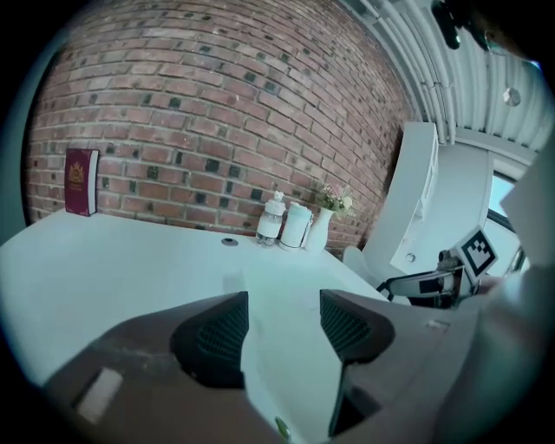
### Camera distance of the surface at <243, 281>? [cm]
28.6 cm.

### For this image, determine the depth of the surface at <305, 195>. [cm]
58.5 cm.

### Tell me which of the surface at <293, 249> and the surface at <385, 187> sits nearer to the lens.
The surface at <293, 249>.

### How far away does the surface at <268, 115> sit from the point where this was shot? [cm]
38.3 cm.

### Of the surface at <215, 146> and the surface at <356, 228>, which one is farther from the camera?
The surface at <356, 228>.

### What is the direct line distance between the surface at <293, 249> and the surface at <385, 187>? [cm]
99.7 cm.

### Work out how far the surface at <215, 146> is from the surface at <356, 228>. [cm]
98.6 cm.

